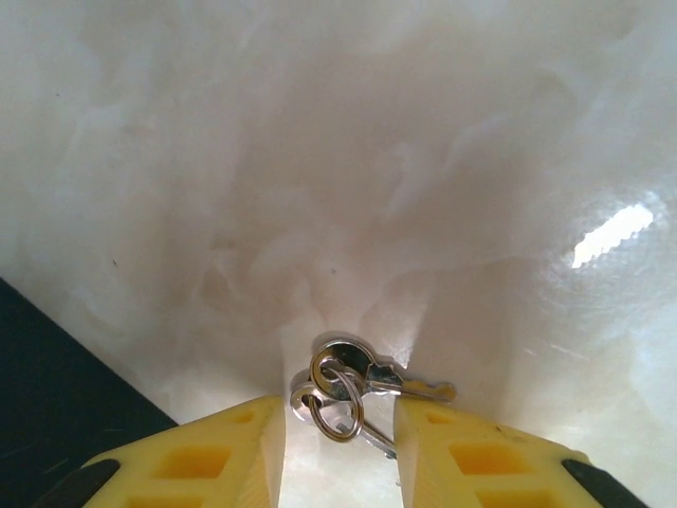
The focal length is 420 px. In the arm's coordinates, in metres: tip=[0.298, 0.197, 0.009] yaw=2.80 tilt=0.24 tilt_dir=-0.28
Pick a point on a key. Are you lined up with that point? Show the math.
Key: pixel (344, 351)
Going straight down, the gripper lands at: (342, 412)
Error right in the image ≈ -0.001 m
Error up in the image ≈ 0.017 m
Image right, in the arm's axes = (cos(yaw), sin(yaw)) = (cos(2.80), sin(2.80)) = (-0.942, 0.335)
Image up, in the arm's axes = (-sin(yaw), cos(yaw)) = (-0.335, -0.942)
Move = error right * image right + error up * image up = -0.001 * (-0.942, 0.335) + 0.017 * (-0.335, -0.942) = (-0.005, -0.016) m
New position = tip + move = (0.298, 0.197) + (-0.005, -0.016) = (0.293, 0.181) m
Length of the move = sqrt((-0.005)^2 + (-0.016)^2) = 0.017 m
Lined up (within 0.02 m)? 0.017 < 0.02, so yes
